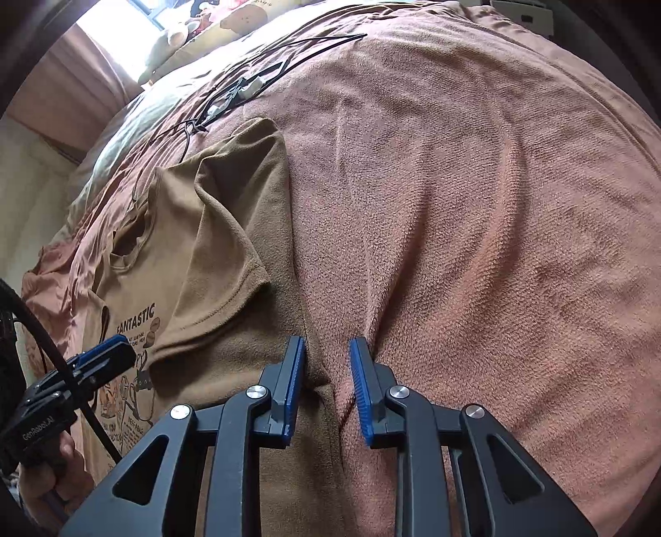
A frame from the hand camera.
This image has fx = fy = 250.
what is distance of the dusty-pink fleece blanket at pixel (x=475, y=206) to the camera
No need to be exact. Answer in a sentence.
The dusty-pink fleece blanket at pixel (x=475, y=206) lies at roughly 0.10 metres from the camera.
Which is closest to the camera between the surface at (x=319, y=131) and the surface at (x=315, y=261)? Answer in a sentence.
Between the surface at (x=319, y=131) and the surface at (x=315, y=261), the one more in the foreground is the surface at (x=315, y=261).
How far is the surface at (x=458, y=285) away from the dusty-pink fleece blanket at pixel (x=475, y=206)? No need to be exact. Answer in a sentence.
The vector from the surface at (x=458, y=285) to the dusty-pink fleece blanket at pixel (x=475, y=206) has a length of 0.04 metres.
